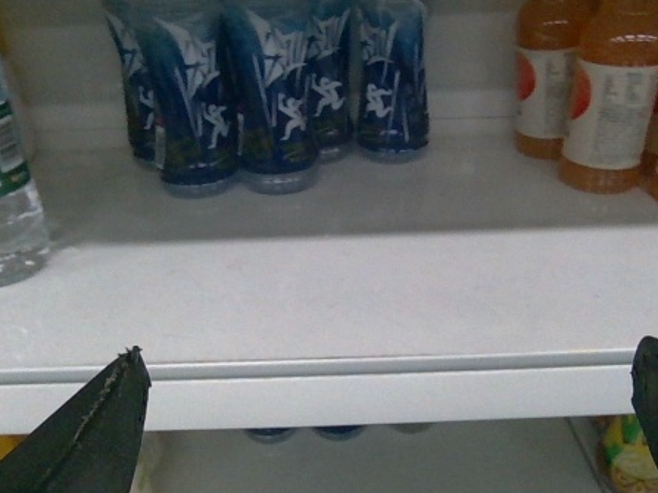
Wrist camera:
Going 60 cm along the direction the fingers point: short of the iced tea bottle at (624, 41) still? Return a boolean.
false
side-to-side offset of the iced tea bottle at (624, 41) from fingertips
20.7 cm to the right
